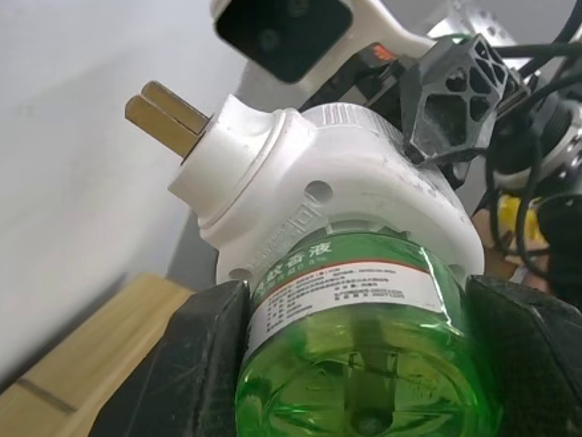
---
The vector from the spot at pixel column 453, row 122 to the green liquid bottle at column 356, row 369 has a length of 0.072 m.
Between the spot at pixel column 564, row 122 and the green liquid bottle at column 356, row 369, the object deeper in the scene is the spot at pixel column 564, row 122.
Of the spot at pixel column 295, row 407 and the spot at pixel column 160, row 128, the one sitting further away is the spot at pixel column 160, row 128.
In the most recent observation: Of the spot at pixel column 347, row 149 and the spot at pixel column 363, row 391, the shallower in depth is the spot at pixel column 363, row 391.
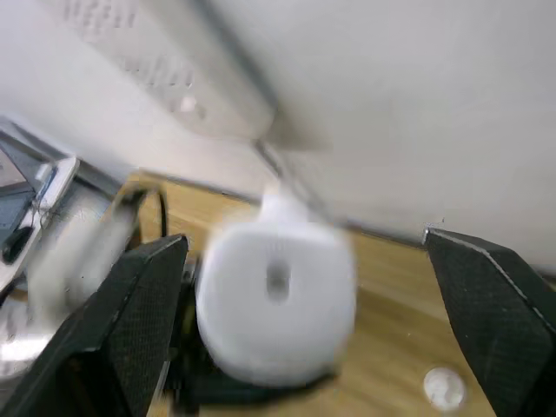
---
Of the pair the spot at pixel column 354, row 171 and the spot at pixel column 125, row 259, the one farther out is the spot at pixel column 354, row 171.
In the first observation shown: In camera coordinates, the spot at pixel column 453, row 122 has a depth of 0.125 m.
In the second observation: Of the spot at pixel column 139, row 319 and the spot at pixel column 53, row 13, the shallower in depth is the spot at pixel column 139, row 319.
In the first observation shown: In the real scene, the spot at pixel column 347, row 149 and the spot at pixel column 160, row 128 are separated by 0.056 m, point to point.
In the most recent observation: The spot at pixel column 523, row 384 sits 0.063 m from the camera.
